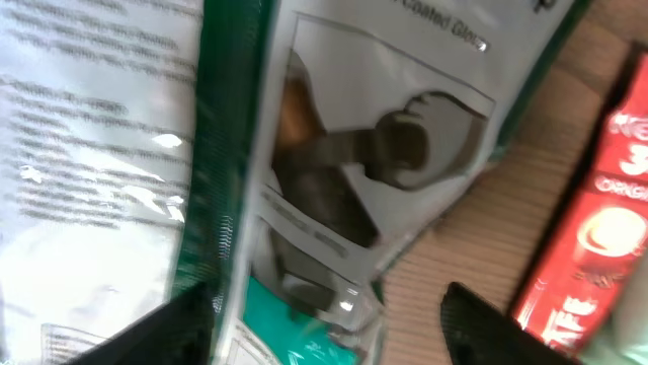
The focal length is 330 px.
Which is the more distant of the spot at (61, 293) and the spot at (463, 173)? Answer in a sentence.
Answer:
Of the spot at (61, 293) and the spot at (463, 173), the more distant from the viewpoint is the spot at (61, 293).
Which is the more distant of the spot at (197, 106) and the spot at (493, 229)? Answer in a sentence.
Answer:
Of the spot at (197, 106) and the spot at (493, 229), the more distant from the viewpoint is the spot at (493, 229).
Which is the more distant of the spot at (158, 265) and the spot at (207, 86)? Answer in a sentence.
Answer:
Of the spot at (158, 265) and the spot at (207, 86), the more distant from the viewpoint is the spot at (158, 265).
Guess how far the spot at (200, 319) is from the lens. Report lengths in centimeters. Answer in a sentence.
Answer:
Measured from the camera, the spot at (200, 319) is 8.6 cm away.
